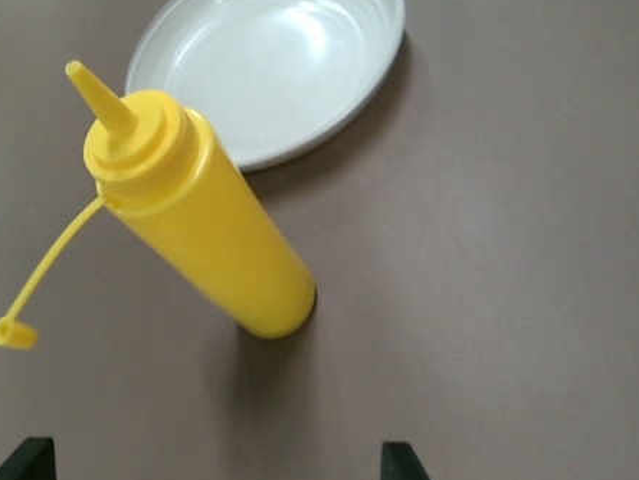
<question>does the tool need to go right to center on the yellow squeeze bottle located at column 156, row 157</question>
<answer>No</answer>
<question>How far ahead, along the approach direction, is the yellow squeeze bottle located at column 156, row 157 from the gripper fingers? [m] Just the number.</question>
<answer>0.016</answer>
